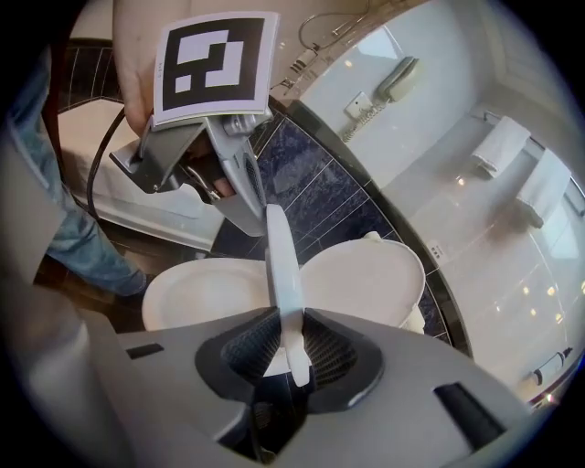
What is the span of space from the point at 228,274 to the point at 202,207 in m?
0.356

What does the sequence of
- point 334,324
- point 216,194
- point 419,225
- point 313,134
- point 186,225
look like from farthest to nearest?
point 186,225, point 419,225, point 313,134, point 216,194, point 334,324

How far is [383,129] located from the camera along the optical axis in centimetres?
39.0

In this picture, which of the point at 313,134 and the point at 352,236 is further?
the point at 352,236

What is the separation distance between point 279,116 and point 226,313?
73.7cm

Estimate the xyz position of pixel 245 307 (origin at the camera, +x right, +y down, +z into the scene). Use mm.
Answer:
(-199, 286, 520)

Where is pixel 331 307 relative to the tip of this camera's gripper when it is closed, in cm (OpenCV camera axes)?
(13.5, 18.0, 32.2)

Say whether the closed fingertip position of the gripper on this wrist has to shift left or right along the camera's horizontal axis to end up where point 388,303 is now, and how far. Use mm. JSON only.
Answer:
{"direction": "right", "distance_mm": 280}

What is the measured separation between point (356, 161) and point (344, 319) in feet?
1.971

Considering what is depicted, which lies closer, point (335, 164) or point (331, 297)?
point (331, 297)

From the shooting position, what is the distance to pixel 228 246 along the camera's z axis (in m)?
0.796

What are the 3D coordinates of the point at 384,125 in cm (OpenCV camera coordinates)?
(34.4, -42.8, 37.8)

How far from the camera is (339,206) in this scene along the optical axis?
27.39 inches

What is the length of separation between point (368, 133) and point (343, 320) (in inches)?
23.91

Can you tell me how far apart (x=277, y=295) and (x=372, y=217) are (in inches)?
27.56

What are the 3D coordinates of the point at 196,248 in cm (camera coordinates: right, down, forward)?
(-62.1, 6.1, 77.4)

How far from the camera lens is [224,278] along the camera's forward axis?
46.5 centimetres

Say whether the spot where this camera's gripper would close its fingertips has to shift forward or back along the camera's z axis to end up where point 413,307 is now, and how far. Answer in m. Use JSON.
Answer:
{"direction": "forward", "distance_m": 0.168}

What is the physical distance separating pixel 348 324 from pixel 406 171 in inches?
31.57

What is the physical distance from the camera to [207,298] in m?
0.438

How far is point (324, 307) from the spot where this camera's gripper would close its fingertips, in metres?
0.401

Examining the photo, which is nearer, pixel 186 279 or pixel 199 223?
pixel 186 279

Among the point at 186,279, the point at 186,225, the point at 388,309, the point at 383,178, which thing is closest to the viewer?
the point at 388,309

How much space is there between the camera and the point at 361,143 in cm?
43.4

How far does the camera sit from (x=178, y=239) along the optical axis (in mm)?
680

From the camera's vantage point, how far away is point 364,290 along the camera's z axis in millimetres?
391

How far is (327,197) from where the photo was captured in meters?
0.636
